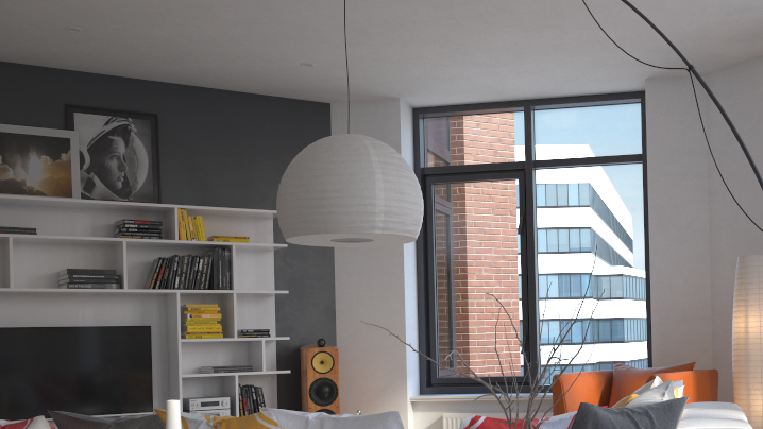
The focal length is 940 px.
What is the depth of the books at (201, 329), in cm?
689.3
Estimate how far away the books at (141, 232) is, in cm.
667.0
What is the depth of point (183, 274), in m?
6.749
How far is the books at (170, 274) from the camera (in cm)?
672.2
